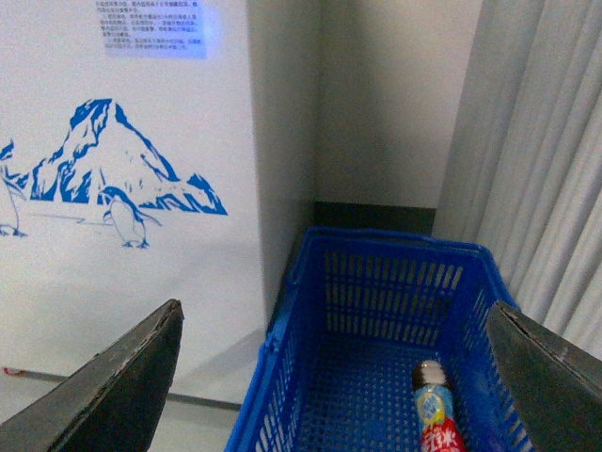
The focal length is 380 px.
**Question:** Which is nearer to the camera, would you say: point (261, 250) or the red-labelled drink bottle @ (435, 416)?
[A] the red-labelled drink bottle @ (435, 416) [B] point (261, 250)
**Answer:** [B] point (261, 250)

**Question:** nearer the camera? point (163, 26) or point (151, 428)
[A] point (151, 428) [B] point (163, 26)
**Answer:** [A] point (151, 428)

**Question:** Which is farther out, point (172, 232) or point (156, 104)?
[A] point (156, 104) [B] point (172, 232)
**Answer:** [B] point (172, 232)

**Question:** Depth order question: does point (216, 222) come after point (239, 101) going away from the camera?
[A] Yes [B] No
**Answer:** [A] Yes

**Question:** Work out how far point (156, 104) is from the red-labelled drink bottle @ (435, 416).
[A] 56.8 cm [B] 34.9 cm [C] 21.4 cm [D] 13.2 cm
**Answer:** [A] 56.8 cm

